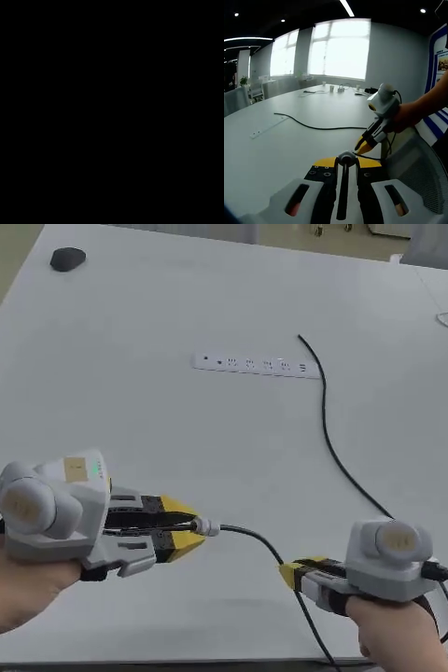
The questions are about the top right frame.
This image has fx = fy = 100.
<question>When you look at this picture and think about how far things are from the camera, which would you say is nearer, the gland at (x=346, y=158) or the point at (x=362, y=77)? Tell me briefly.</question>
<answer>Should be the gland at (x=346, y=158).</answer>
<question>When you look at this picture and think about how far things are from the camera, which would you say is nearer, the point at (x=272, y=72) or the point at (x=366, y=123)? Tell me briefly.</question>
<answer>Should be the point at (x=366, y=123).</answer>
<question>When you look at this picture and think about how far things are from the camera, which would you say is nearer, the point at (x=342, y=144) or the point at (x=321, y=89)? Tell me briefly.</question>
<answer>Should be the point at (x=342, y=144).</answer>
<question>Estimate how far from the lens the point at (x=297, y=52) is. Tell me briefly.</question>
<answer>Estimated at 2.92 m.</answer>
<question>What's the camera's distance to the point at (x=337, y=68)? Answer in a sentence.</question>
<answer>It's about 2.59 m away.</answer>
